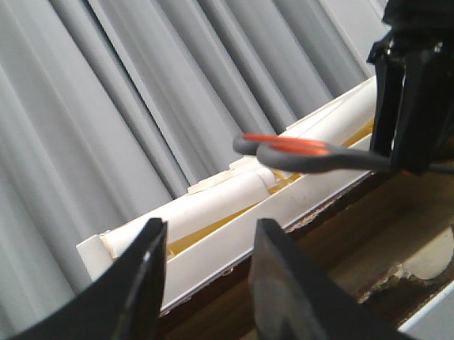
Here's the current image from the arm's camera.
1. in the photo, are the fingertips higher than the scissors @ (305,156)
No.
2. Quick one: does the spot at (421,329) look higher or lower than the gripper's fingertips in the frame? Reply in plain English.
The spot at (421,329) is lower in the frame.
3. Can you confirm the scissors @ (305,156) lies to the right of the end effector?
yes
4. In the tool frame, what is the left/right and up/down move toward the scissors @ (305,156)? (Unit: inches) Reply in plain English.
The sideways and vertical offset from the gripper's axis to the scissors @ (305,156) is 2.3 in right and 0.8 in down.
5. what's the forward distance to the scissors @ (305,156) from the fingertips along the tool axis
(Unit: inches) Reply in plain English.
The forward offset of the scissors @ (305,156) from the gripper's fingertips along the tool axis is 4.4 in.
